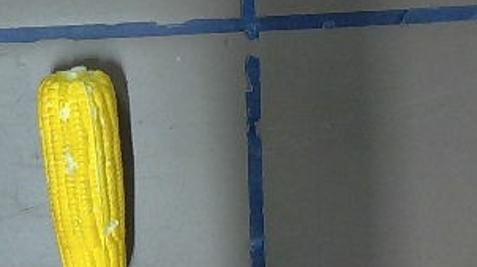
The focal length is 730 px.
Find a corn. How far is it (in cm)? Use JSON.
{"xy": [76, 105], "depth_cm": 45.5}
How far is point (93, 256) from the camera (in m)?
0.48
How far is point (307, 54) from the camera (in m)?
0.50
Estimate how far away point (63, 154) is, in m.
0.46
